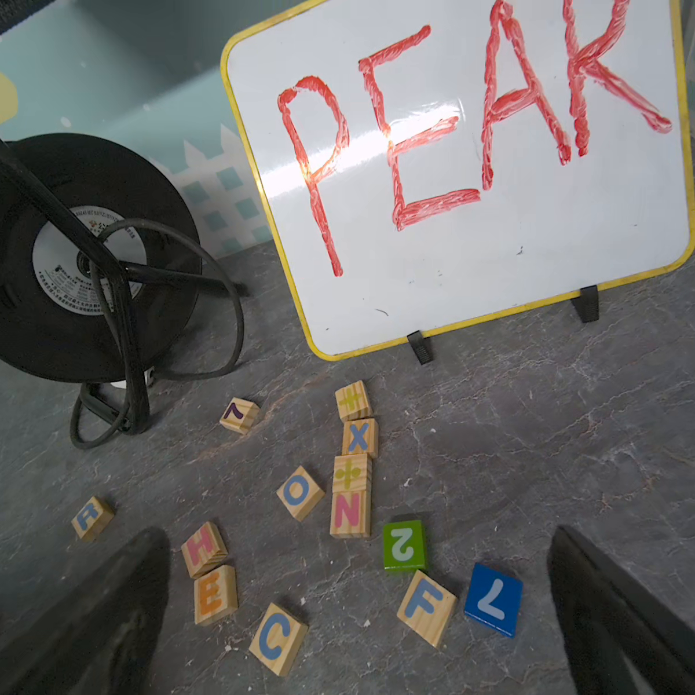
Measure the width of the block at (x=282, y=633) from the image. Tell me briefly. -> Something like 3.3 cm.
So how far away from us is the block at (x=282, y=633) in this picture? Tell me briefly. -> Looks like 27.6 cm.
